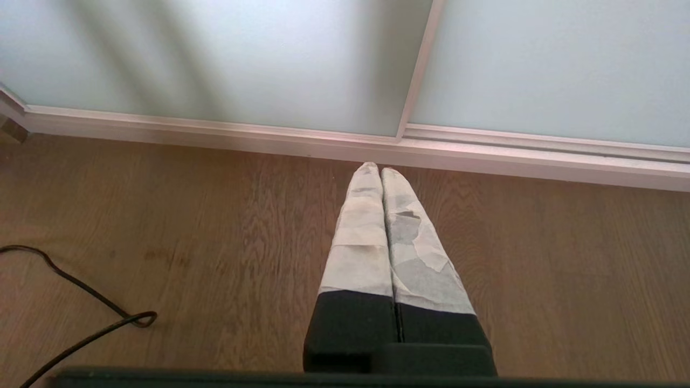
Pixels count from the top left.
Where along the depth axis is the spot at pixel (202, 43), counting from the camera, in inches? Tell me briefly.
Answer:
The spot at pixel (202, 43) sits 22 in from the camera.
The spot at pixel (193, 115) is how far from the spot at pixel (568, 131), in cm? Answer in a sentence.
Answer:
The spot at pixel (568, 131) and the spot at pixel (193, 115) sit about 78 cm from each other.
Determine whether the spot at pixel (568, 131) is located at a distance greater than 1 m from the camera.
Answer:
no
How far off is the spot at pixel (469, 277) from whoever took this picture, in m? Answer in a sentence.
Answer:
The z-distance from the camera to the spot at pixel (469, 277) is 0.72 m.
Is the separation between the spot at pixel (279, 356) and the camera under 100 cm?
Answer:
yes
